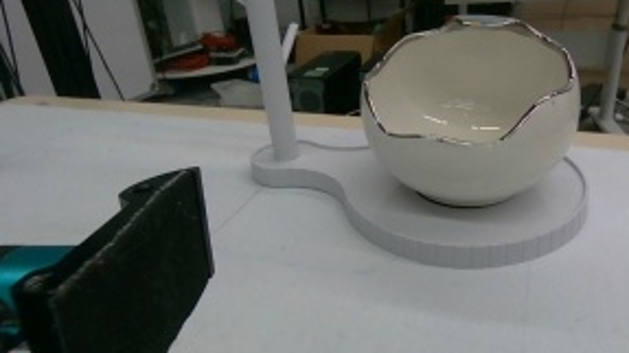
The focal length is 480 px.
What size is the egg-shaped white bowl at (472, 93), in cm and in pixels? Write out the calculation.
True span ≈ 12.5 cm
Edges: (362, 110), (577, 110)
Span in pixels = 577 - 362 = 215 px
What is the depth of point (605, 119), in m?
1.896
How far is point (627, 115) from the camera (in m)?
2.042
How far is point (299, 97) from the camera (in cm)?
172.9
